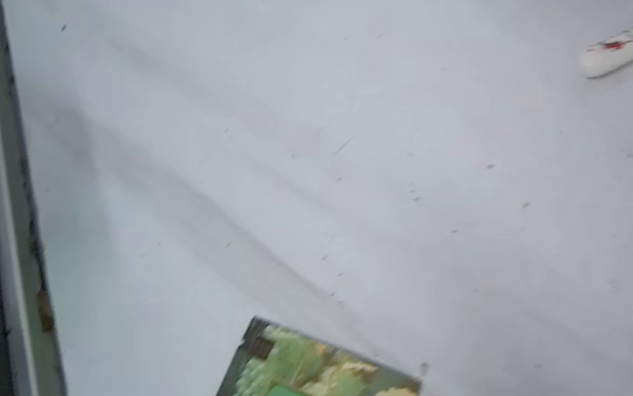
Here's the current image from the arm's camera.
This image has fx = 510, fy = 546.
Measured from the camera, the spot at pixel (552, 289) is 7.5 inches away.
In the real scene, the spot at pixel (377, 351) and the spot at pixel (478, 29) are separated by 6.5 inches, point to point.
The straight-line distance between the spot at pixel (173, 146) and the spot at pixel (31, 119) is 4.3 inches.
